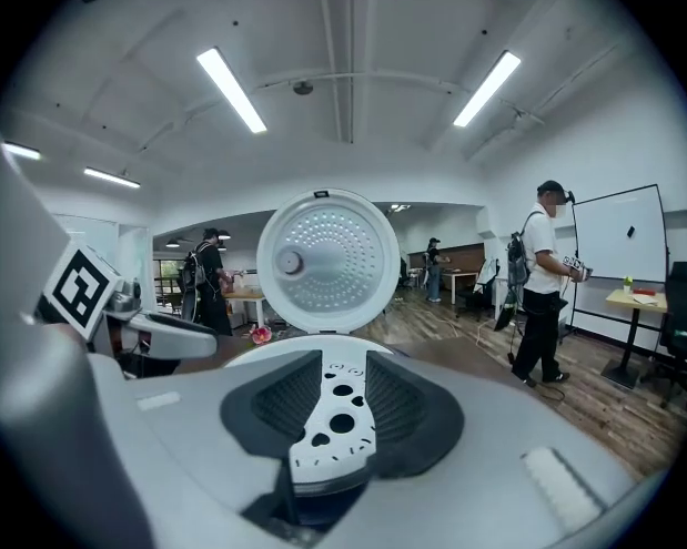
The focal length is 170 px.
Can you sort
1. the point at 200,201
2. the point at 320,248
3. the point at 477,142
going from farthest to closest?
the point at 200,201 → the point at 477,142 → the point at 320,248

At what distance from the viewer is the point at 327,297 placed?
0.988 feet

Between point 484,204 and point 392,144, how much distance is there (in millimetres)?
2144

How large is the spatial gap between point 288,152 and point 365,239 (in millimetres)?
3453

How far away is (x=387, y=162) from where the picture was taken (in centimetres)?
265.2

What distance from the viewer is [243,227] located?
18.436 feet

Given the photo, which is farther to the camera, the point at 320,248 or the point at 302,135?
the point at 302,135

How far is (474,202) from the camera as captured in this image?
8.490 ft

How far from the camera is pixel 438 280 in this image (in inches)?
147.03

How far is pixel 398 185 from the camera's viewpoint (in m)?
2.686

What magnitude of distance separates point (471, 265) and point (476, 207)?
134.7 cm

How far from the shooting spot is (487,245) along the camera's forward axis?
9.228ft

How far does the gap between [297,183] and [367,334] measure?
9.309 feet

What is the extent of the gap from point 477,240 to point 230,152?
5.656 meters

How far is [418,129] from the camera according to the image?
7.264ft

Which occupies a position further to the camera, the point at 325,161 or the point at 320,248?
the point at 325,161

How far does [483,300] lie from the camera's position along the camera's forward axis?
2.569m

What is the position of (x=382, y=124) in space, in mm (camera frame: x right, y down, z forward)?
(662, -2538, 2221)

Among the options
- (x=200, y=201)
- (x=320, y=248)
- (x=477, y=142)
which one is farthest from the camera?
(x=200, y=201)

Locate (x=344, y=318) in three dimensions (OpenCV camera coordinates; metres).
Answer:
(0.002, 0.079, 0.292)

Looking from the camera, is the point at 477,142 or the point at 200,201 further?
the point at 200,201

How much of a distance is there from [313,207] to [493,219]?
3830mm

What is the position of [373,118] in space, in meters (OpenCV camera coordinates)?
(0.486, -2.524, 2.077)
